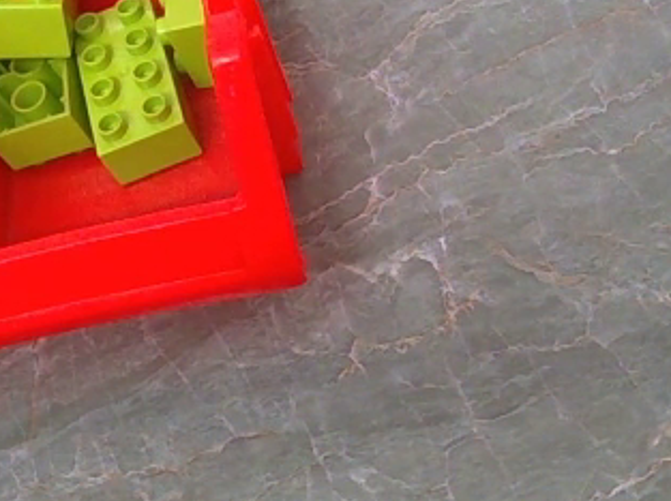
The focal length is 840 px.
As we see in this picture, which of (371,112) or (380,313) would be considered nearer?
(380,313)

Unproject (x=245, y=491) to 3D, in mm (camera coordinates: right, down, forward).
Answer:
(-26, 71, 241)

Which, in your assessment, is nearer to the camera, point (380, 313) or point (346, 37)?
point (380, 313)

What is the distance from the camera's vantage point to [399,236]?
0.27m

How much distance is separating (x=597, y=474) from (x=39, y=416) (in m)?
0.17

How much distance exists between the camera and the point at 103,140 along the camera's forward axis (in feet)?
0.93

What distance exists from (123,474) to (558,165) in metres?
0.17

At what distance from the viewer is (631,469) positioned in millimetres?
221

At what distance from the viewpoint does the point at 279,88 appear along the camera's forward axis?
24.8 centimetres

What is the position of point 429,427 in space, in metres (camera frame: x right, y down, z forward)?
(0.027, 0.051, 0.238)

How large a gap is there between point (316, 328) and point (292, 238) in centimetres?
3.9

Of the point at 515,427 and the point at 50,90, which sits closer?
the point at 515,427

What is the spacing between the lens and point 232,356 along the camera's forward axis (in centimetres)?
26.2

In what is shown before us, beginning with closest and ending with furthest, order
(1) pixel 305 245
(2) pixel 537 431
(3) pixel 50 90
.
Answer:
(2) pixel 537 431 → (1) pixel 305 245 → (3) pixel 50 90

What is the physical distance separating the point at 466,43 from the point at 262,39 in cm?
9.7

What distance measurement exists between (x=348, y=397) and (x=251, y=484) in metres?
0.04

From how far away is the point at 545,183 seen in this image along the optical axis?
266mm

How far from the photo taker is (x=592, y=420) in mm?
229

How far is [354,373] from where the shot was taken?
0.25 metres

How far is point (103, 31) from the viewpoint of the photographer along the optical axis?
1.002 ft

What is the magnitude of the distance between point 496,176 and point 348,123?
0.182 feet

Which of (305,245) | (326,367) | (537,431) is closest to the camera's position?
(537,431)

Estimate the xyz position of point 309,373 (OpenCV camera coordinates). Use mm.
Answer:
(-8, 38, 253)
